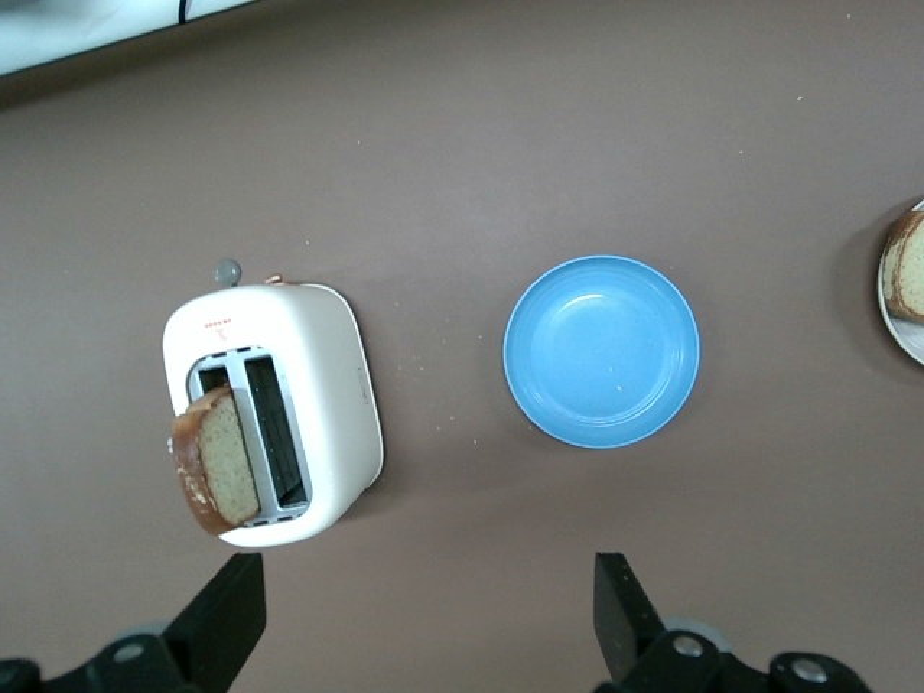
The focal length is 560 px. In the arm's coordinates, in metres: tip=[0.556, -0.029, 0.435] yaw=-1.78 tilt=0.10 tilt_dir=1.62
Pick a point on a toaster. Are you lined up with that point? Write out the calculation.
Toaster: pixel (283, 342)
Where the gripper would land: (498, 362)
Gap right in the picture ≈ -0.168 m
Gap up in the picture ≈ 0.039 m
Picture right, in the arm's axes = (cos(yaw), sin(yaw)) = (cos(-1.78), sin(-1.78)) = (-0.208, -0.978)
Picture up, in the arm's axes = (-sin(yaw), cos(yaw)) = (0.978, -0.208)
Move = gap right * picture right + gap up * picture up = -0.168 * (-0.208, -0.978) + 0.039 * (0.978, -0.208) = (0.073, 0.156) m
Target = tip + move = (0.556, -0.029) + (0.073, 0.156) = (0.629, 0.127) m
Distance to move = sqrt(0.073^2 + 0.156^2) = 0.172 m
Lined up (within 0.02 m)? 0.172 >= 0.02, so no
